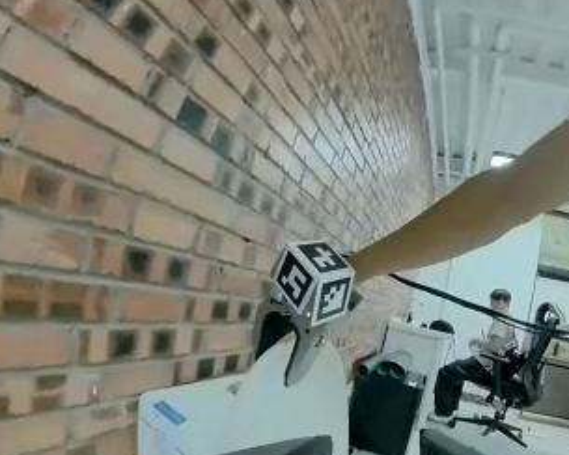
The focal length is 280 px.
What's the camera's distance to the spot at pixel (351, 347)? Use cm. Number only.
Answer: 131.6
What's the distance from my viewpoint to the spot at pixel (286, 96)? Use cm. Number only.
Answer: 66.8
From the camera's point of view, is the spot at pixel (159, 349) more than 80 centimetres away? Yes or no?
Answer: no
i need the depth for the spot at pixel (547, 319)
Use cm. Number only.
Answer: 140.3
